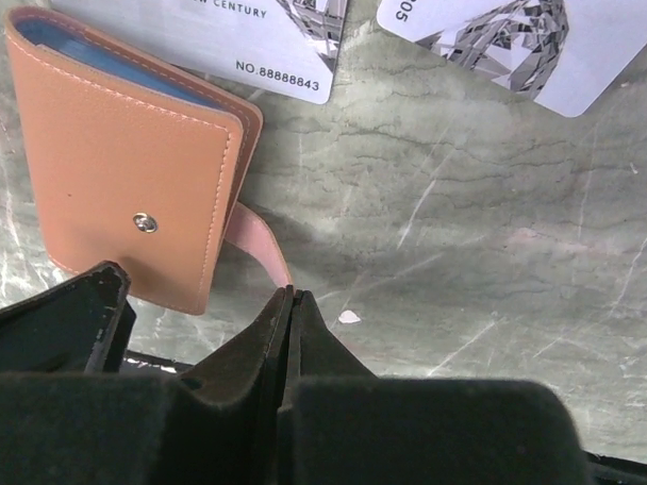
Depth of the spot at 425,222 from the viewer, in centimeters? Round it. Around 15 cm
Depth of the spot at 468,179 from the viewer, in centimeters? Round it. Around 14 cm
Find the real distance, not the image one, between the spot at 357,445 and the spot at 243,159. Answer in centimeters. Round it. Around 12 cm
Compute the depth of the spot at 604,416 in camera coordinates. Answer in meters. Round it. Around 0.20 m
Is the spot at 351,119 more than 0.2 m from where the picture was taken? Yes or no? No
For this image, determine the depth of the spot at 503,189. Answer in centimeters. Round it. Around 14 cm
